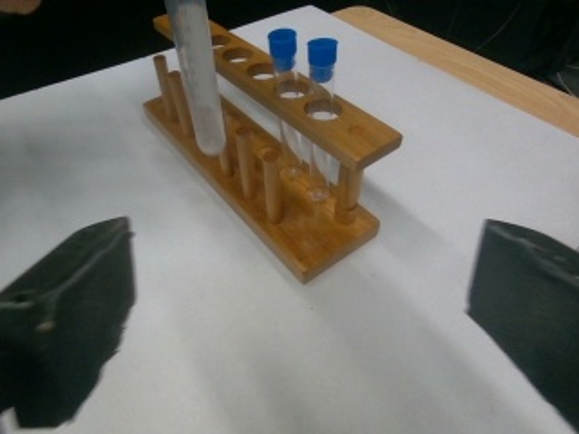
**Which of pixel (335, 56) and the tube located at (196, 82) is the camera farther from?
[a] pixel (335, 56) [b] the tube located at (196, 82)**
[a]

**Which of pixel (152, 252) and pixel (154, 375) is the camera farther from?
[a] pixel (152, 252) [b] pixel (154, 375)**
[a]

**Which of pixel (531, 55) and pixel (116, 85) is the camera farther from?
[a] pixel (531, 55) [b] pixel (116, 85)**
[a]

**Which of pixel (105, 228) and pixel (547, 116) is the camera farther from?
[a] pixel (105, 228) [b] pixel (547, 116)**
[b]

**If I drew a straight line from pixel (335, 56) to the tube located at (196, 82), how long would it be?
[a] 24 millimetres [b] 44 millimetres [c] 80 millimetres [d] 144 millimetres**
[c]

